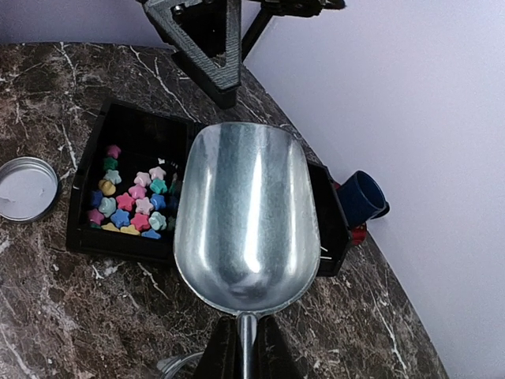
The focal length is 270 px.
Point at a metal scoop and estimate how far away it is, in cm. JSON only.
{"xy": [246, 244], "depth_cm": 9.8}
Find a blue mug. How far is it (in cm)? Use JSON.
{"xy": [361, 197], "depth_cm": 43.6}
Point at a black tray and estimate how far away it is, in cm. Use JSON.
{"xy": [146, 136], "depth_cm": 34.0}
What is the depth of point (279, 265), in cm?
9.5
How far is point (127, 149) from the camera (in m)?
0.347
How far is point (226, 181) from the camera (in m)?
0.112
